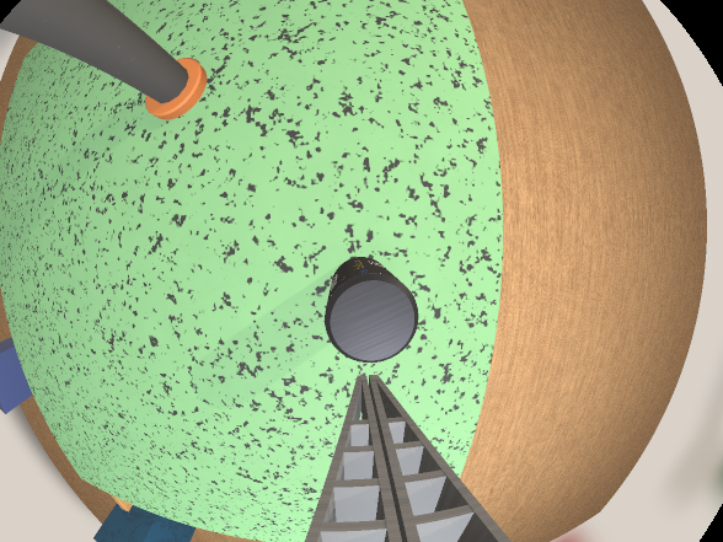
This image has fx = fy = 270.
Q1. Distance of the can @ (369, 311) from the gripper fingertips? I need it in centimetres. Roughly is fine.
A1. 8 centimetres

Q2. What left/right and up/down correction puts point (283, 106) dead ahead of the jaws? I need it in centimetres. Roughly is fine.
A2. 7 centimetres to the left, 22 centimetres up

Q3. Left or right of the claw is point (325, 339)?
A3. left

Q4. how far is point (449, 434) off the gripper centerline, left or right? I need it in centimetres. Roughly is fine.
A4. 16 centimetres to the right

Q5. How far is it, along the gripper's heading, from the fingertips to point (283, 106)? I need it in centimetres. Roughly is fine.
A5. 20 centimetres

